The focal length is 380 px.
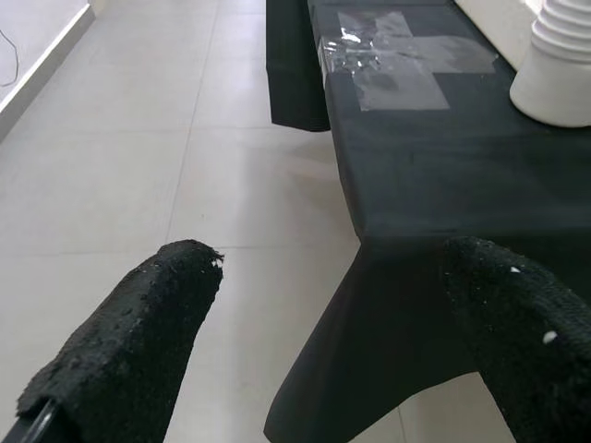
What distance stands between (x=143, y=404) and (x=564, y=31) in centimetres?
25.2

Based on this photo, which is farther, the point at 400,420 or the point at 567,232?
the point at 400,420

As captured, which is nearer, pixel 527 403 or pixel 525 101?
pixel 527 403

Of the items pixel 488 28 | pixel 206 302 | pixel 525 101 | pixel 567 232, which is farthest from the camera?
pixel 488 28

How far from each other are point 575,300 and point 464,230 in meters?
0.105

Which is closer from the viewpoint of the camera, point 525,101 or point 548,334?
point 548,334

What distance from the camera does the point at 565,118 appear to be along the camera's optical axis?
0.207m

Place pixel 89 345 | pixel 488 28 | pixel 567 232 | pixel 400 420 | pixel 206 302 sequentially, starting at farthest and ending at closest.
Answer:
pixel 400 420 > pixel 488 28 > pixel 567 232 > pixel 206 302 > pixel 89 345

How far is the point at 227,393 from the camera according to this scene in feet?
2.740

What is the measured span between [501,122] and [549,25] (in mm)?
54

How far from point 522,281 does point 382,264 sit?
9.7cm

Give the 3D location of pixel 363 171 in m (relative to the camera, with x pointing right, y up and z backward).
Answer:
(0.034, 0.027, -0.196)

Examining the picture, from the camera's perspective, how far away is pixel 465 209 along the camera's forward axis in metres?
0.175

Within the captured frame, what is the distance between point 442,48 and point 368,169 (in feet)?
0.491

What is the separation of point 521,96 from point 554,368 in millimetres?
214

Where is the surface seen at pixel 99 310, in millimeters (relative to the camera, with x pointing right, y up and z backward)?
(-36, -16, -67)

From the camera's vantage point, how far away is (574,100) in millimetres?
200

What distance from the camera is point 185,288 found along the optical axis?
8.0 centimetres

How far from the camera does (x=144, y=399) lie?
64mm

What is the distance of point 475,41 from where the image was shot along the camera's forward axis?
0.285 meters

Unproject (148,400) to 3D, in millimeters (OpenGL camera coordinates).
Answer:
(-26, -31, -65)

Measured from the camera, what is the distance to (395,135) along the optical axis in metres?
0.213

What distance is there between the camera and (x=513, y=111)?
0.736 ft
